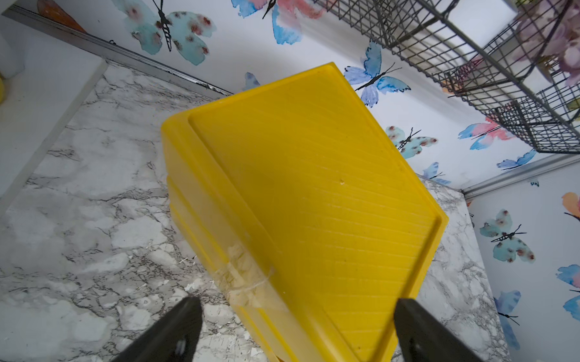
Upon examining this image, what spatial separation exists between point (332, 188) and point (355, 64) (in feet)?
1.033

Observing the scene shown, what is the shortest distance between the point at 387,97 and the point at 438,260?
398mm

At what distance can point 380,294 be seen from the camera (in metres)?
0.156

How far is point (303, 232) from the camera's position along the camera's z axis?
14.8 centimetres

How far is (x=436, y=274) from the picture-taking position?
0.509 meters

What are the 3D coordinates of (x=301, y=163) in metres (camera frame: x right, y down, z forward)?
(0.010, -0.012, 0.168)

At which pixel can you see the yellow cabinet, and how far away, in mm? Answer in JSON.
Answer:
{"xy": [303, 188], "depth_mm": 161}

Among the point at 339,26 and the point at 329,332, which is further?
the point at 339,26

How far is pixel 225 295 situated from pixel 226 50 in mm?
373

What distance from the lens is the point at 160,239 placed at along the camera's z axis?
306 millimetres

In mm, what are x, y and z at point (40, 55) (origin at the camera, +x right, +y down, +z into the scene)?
(-347, -165, 320)

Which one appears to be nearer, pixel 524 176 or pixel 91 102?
pixel 91 102

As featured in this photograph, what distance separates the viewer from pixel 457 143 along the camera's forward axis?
1.799 ft

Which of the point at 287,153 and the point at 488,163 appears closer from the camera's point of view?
the point at 287,153

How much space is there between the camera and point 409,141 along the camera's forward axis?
54.9 centimetres

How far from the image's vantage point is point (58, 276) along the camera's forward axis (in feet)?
0.828

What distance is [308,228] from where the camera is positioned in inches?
5.94

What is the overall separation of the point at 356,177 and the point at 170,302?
27.8cm
